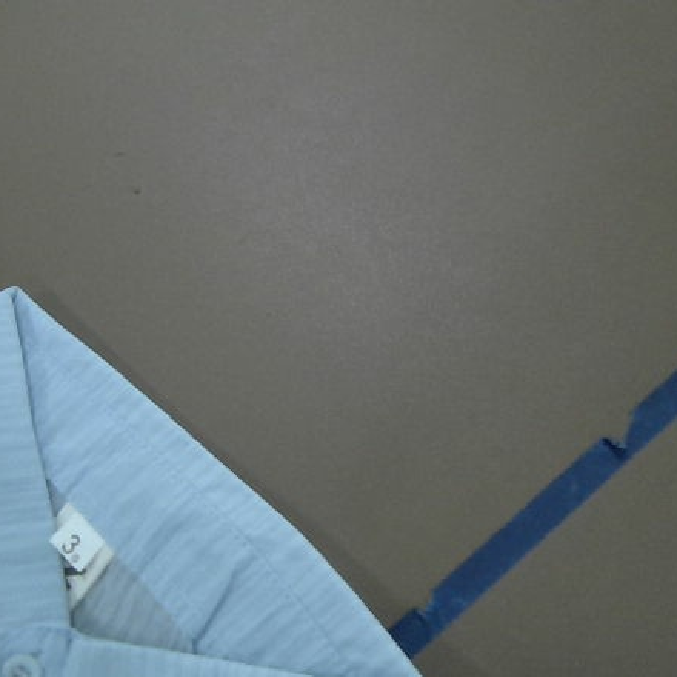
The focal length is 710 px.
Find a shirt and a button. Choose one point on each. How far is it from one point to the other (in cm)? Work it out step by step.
Shirt: at (216, 630), depth: about 20.3 cm
Button: at (22, 673), depth: about 20.8 cm
Offset across the image: about 5.9 cm
Depth offset = 20.8 - 20.3 = 0.5 cm
Distance = sqrt(offset across the image^2 + depth offset^2) = sqrt(5.9^2 + 0.5^2) = 5.9 cm
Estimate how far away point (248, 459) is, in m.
0.23
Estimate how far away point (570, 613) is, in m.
0.19
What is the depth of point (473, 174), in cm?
25.3
